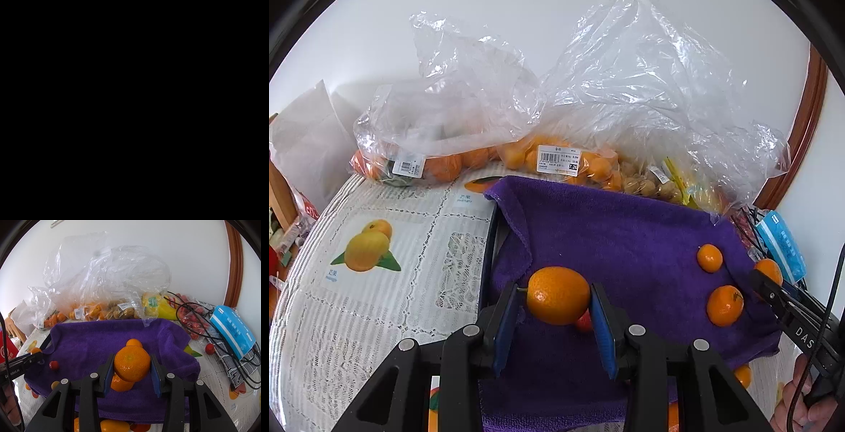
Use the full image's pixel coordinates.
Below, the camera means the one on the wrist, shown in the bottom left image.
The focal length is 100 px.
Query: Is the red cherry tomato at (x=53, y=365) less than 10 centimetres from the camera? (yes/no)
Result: no
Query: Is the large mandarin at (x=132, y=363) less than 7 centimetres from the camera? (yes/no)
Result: no
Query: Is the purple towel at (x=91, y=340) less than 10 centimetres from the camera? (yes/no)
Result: no
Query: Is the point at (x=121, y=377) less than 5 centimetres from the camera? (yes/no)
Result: no
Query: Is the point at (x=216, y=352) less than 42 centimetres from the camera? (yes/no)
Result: yes
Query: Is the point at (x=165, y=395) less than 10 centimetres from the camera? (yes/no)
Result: yes
